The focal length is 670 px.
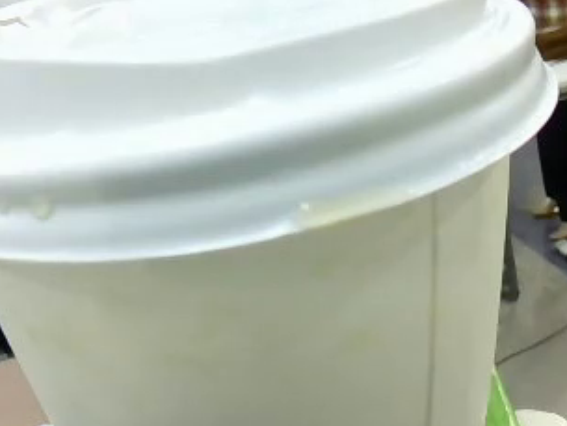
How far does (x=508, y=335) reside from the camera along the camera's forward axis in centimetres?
219.0

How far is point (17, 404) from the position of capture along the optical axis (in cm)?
84.3

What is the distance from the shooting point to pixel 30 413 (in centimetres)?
81.8

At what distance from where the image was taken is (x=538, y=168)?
10.981 feet

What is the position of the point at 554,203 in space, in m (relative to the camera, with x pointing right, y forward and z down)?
(1.206, 2.848, -0.035)

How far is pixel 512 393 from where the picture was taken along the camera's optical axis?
1934 mm

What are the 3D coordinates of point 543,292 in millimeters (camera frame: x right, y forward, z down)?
(954, 2350, 296)

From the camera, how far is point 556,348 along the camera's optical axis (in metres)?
2.06

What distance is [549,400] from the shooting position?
186.7cm

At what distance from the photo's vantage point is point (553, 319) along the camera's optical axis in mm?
2206

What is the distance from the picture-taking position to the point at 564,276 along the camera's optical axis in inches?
95.02
